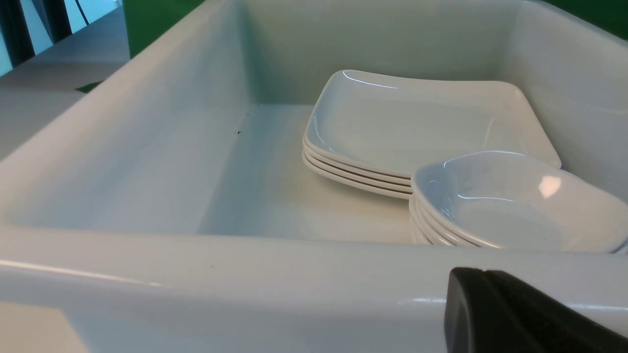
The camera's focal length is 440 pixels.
- I'd like the distance from the camera to point (311, 230). [cm]
= 38
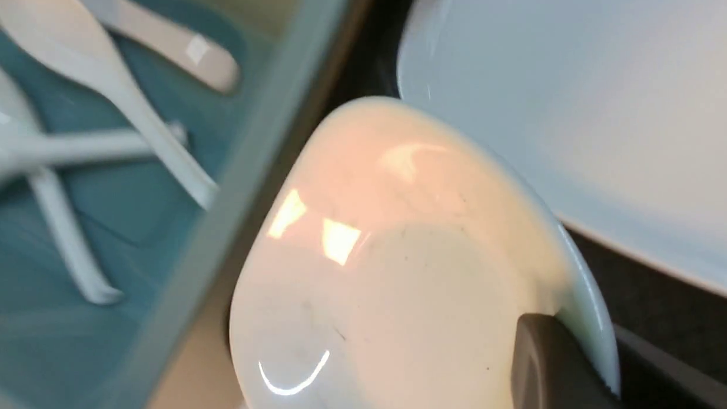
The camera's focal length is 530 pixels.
- I'd like the distance from the camera to point (670, 313). [cm]
= 25
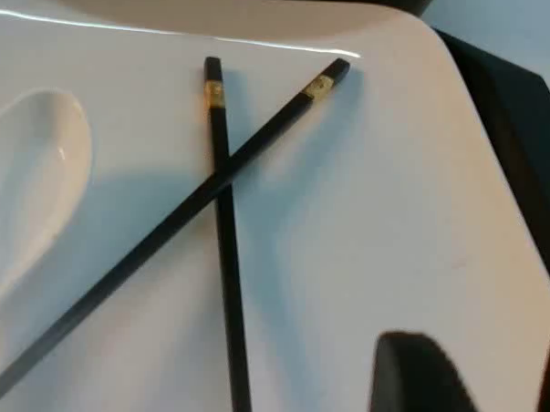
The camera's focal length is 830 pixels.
- I'd like the distance from the camera to point (530, 322). [cm]
= 28
